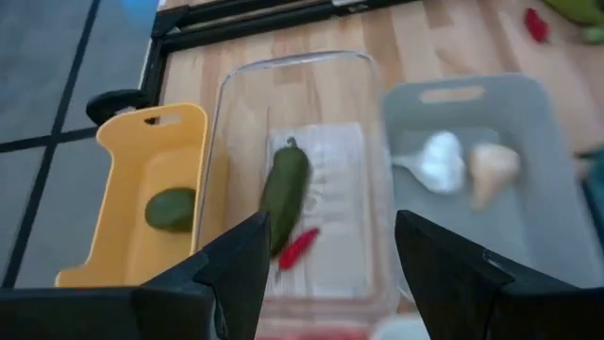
If the photo were read like a map with north at the top, which of the small red chili at pixel [297, 248] or the green cucumber would be further north?
(A) the small red chili
(B) the green cucumber
(B) the green cucumber
Scanning the photo from top to bottom, do you reach the small red chili at pixel [297, 248] after the green cucumber?
(A) no
(B) yes
(B) yes
Cutting the print down the middle and keeping only the right piece, would you still have most of the grey-blue basket at pixel [471, 179]?
(A) yes
(B) no
(A) yes
